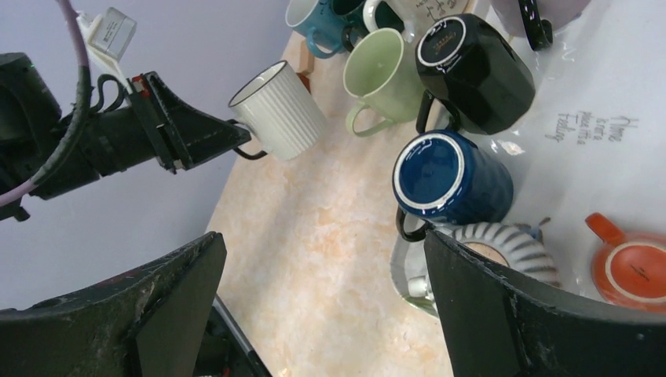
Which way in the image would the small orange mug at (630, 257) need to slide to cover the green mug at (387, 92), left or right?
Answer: Left
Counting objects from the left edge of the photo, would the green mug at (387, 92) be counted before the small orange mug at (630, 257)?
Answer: Yes
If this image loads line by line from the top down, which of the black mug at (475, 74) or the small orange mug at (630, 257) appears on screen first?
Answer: The black mug
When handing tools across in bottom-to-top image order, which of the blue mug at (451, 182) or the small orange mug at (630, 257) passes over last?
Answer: The blue mug
